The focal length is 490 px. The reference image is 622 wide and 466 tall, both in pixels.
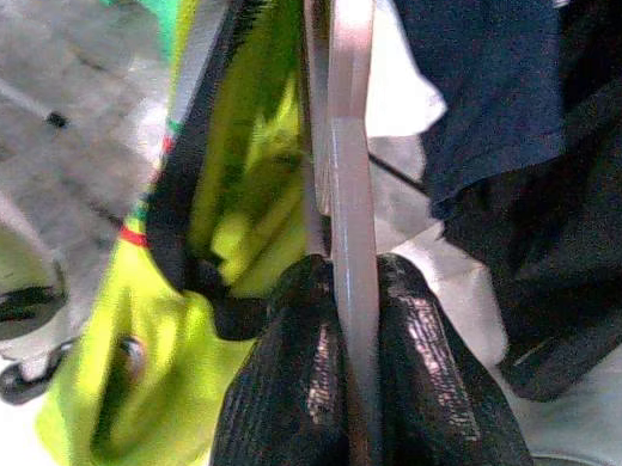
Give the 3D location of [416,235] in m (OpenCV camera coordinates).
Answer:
(0.205, 0.005, 0.945)

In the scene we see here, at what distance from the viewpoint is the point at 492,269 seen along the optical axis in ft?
1.721

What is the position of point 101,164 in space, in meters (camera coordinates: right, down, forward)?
(-0.490, -0.160, 1.118)

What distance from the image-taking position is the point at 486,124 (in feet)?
1.233

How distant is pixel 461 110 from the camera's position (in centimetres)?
41.5

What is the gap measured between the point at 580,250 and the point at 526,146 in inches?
4.20

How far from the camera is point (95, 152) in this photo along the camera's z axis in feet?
3.701

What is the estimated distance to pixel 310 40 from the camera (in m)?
0.107

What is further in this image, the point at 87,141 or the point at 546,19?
the point at 87,141

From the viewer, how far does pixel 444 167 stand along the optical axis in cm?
44.9

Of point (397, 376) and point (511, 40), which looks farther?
point (511, 40)

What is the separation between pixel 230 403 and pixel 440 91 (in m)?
0.453

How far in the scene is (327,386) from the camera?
6.1 cm

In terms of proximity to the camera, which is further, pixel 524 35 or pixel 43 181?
pixel 43 181

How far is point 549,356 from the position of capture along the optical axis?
0.441m

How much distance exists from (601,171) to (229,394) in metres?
0.373

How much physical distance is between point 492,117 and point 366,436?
34.9 centimetres
